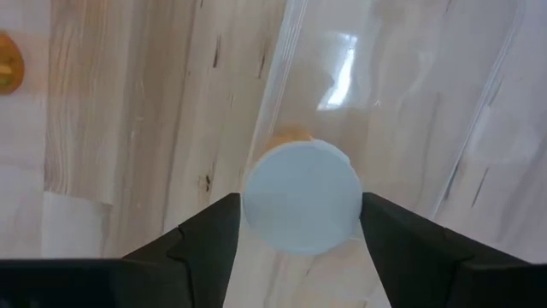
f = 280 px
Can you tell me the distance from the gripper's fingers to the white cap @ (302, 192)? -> Distance is 0.8 cm.
